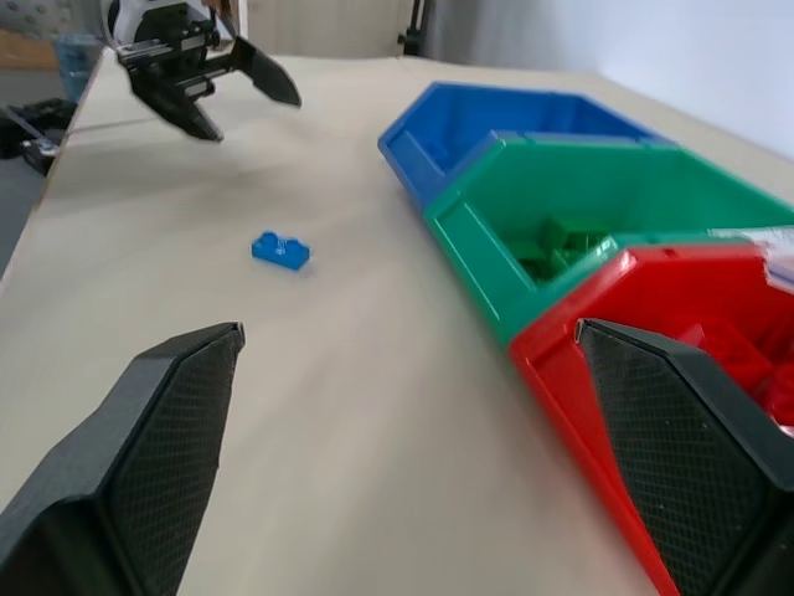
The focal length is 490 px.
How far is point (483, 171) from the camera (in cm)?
28.4
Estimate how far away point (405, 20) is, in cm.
109.0
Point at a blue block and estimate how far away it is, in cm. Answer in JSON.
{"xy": [281, 251], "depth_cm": 28.8}
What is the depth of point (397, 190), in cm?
38.9
